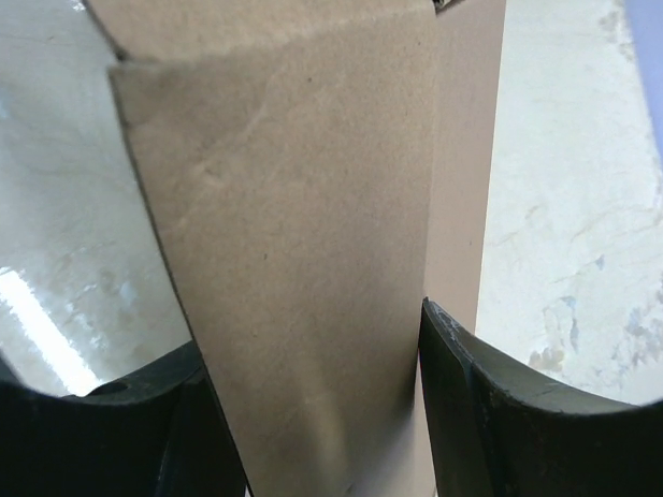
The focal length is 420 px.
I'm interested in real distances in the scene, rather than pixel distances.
The spot at pixel (647, 297) and the spot at pixel (77, 339) are 0.640m apart.
The spot at pixel (14, 100) and the spot at pixel (661, 209) are 0.696m apart.
The spot at pixel (517, 476) and the spot at pixel (651, 225) are 0.627m apart.
Comparing the spot at pixel (14, 100) with the spot at pixel (661, 209), the nearer to the camera is the spot at pixel (14, 100).
